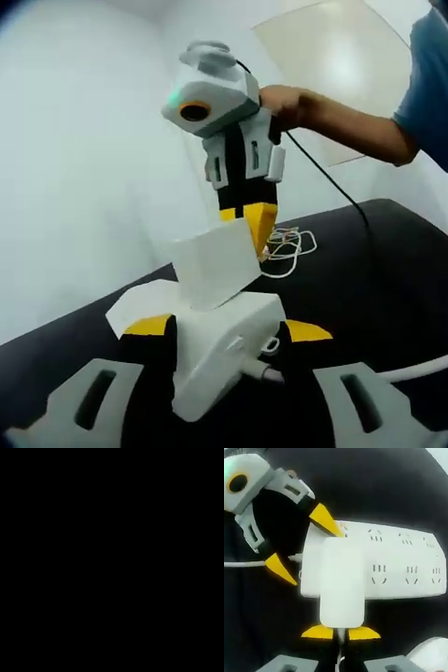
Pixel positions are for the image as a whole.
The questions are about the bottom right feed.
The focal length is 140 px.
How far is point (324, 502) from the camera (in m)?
0.213
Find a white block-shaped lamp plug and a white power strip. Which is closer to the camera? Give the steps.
White block-shaped lamp plug: pixel (340, 577), depth ≈ 9.6 cm
White power strip: pixel (406, 564), depth ≈ 16.3 cm
Depths: 9.6 < 16.3
Closer: white block-shaped lamp plug
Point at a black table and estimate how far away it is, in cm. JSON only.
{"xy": [392, 472], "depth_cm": 26.3}
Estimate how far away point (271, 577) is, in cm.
17.0
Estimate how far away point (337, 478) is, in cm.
23.3
